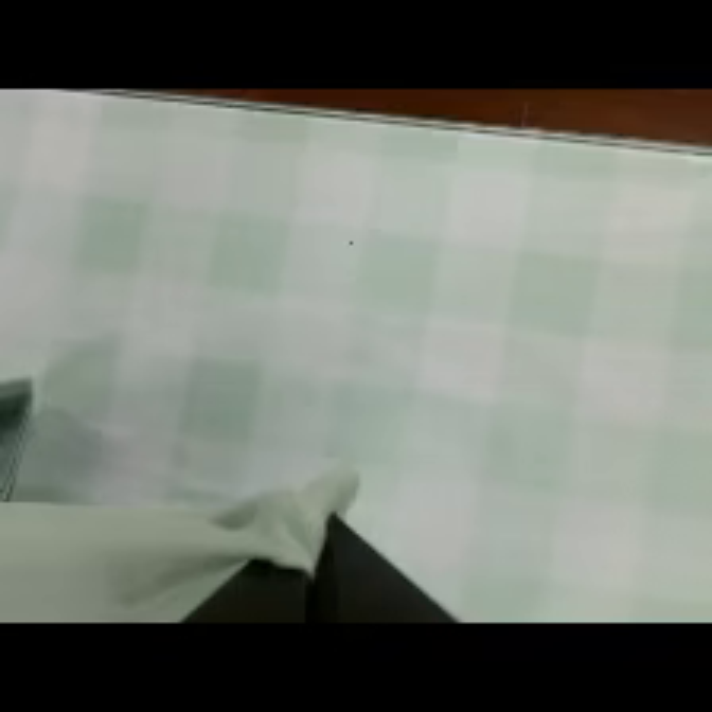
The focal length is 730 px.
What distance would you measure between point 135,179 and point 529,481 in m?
0.27

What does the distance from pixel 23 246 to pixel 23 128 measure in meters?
0.07

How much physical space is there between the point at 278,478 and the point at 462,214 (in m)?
0.17

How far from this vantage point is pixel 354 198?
39.4 centimetres

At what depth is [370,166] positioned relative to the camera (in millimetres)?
395

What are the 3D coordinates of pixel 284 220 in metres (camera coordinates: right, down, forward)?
(-0.013, -0.095, 0.397)

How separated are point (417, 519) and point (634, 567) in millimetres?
106

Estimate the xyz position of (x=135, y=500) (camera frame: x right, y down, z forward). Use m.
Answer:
(-0.092, 0.056, 0.387)

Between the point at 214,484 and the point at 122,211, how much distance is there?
16.2cm

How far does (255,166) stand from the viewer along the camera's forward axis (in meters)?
0.40

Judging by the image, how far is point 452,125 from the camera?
15.59 inches

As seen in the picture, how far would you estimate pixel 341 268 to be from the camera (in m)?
0.39

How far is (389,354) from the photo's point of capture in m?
0.38

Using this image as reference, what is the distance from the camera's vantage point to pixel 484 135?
392 mm

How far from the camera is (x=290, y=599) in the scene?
143 millimetres

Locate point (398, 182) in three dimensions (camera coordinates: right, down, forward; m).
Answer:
(0.048, -0.115, 0.392)

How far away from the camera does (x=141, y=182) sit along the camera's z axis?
409 millimetres

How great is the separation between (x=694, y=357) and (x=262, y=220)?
23.3cm
